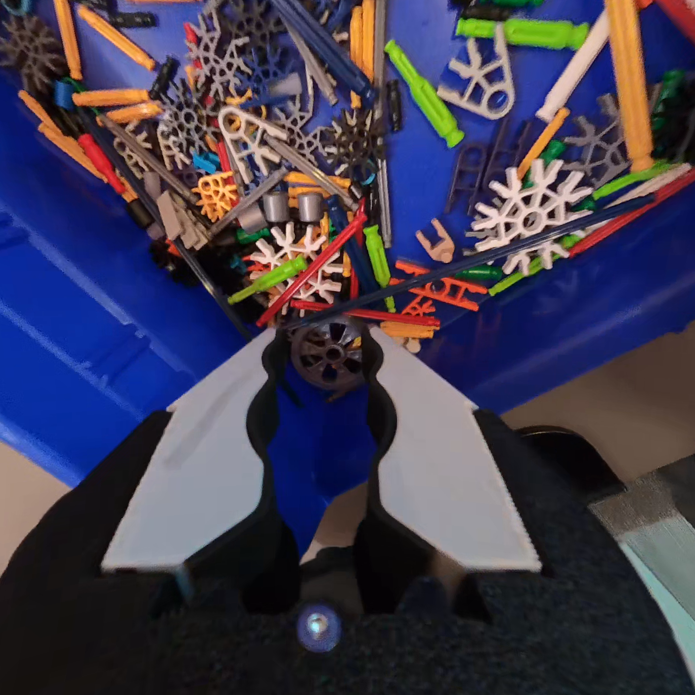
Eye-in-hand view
Measured from the camera, the spot at pixel 378,561 is 0.074 meters away.
From the viewpoint of this photo, the spot at pixel 353,113 is 0.141 meters away.
The segment joining the spot at pixel 598,250 and the spot at pixel 425,132 has a length of 0.073 meters.
Of the spot at pixel 425,132 and the spot at pixel 673,646, the more distant from the viewpoint is the spot at pixel 425,132.
The spot at pixel 684,104 sits 0.129 meters from the camera.
